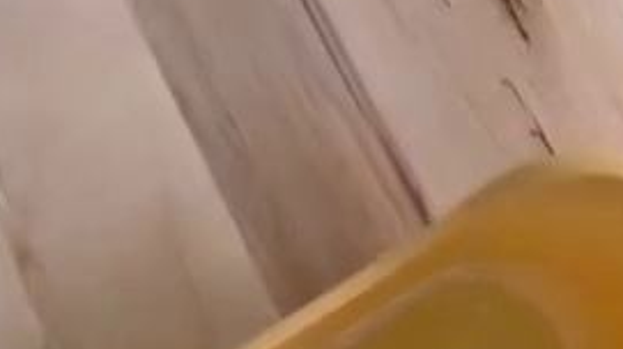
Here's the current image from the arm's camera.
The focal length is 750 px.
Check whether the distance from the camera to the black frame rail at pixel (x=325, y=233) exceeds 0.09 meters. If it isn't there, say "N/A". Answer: N/A
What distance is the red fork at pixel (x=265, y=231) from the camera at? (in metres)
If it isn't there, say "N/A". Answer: N/A
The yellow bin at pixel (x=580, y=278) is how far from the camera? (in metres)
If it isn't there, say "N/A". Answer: 0.162 meters
